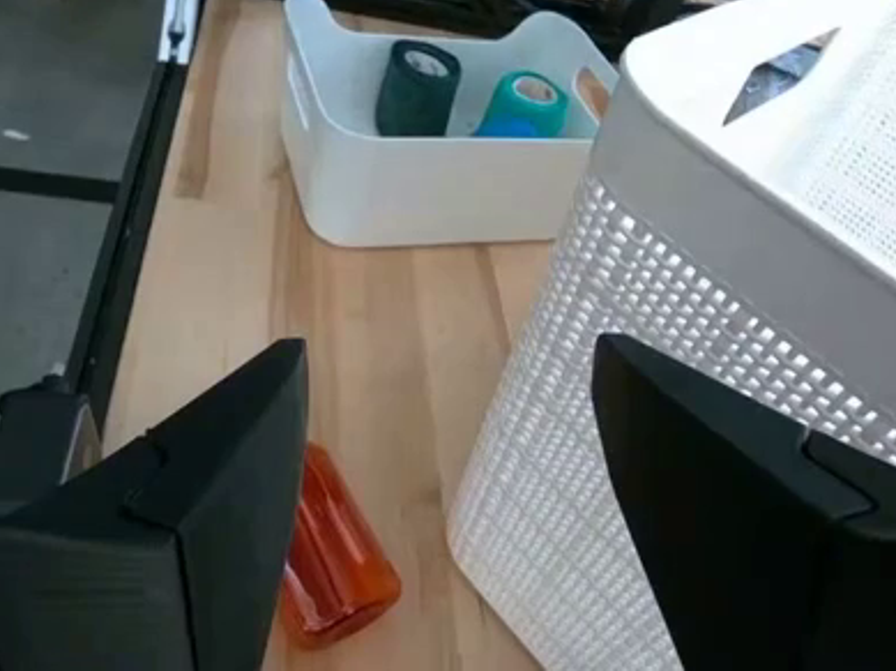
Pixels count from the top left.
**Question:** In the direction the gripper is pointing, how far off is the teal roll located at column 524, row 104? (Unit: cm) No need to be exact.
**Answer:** 35 cm

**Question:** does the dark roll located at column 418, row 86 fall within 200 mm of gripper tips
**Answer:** no

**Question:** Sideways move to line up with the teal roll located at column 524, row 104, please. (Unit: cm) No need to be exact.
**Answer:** right 6 cm

